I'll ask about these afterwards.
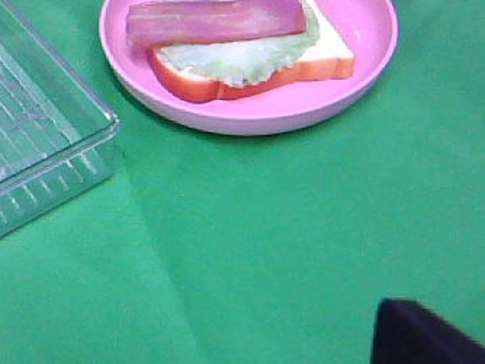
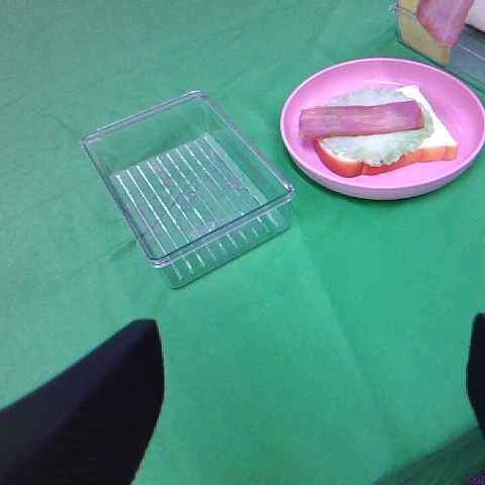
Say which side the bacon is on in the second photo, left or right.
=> Right.
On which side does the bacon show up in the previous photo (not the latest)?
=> Left.
